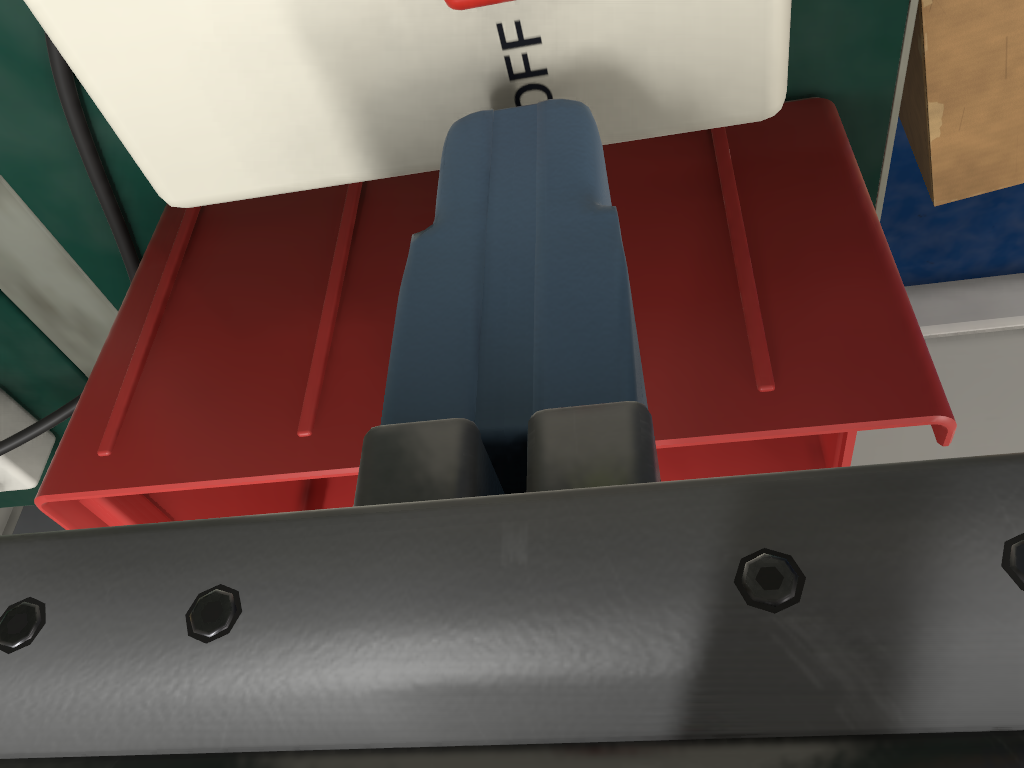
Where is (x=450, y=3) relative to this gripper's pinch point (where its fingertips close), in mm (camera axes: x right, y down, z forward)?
(-12, -20, -24)

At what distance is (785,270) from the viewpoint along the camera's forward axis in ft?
0.743

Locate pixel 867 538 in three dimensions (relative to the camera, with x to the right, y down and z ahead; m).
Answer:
(0.025, 0.011, 0.062)

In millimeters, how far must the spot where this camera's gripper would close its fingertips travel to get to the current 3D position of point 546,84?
18

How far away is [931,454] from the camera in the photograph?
1.245 m

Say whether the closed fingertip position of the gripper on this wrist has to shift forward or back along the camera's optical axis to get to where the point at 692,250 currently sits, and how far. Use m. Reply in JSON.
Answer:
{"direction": "forward", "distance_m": 0.109}

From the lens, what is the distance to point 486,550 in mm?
68

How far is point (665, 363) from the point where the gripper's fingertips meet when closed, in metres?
0.096

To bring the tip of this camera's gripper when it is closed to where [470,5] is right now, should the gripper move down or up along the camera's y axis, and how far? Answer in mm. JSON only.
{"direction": "up", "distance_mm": 20}

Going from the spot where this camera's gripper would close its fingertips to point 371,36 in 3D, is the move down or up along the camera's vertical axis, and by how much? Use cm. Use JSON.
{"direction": "up", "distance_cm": 2.2}

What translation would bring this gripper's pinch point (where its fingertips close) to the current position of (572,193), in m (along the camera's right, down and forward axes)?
(0.003, 0.004, -0.028)

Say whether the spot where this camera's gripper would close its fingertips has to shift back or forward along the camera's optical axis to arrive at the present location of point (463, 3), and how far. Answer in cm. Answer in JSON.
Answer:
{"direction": "back", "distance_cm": 2.4}

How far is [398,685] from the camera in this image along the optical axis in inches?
2.47

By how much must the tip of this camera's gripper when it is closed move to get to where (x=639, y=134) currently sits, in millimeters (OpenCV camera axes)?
(15, -12, 4)

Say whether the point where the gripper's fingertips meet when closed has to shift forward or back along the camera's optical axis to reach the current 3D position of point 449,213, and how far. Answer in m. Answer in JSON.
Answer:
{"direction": "back", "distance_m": 0.026}

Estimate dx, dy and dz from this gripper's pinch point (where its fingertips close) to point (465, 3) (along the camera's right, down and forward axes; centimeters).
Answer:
(-1.0, -2.0, -2.4)

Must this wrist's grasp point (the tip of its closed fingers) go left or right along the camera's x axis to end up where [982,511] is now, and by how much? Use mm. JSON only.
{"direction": "right", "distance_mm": 29}
